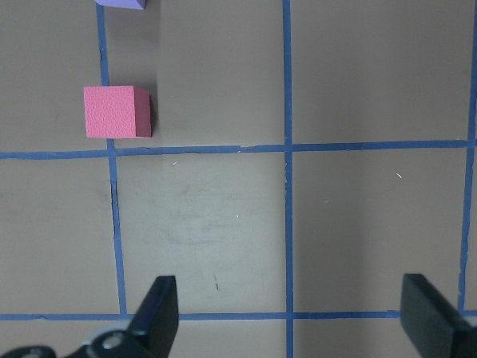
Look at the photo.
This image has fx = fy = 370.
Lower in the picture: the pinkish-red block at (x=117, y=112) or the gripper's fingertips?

the gripper's fingertips

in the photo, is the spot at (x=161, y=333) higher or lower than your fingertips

lower

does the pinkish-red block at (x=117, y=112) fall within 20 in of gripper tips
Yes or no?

yes

